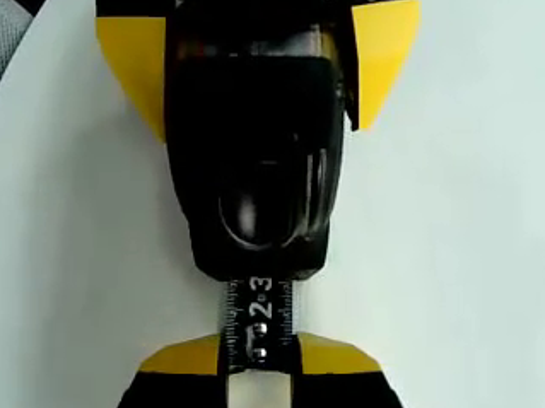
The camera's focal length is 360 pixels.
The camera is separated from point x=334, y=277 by 139 millimetres.
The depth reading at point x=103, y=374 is 125 millimetres.
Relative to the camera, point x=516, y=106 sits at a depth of 167 millimetres.
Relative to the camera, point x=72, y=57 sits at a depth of 185 millimetres.
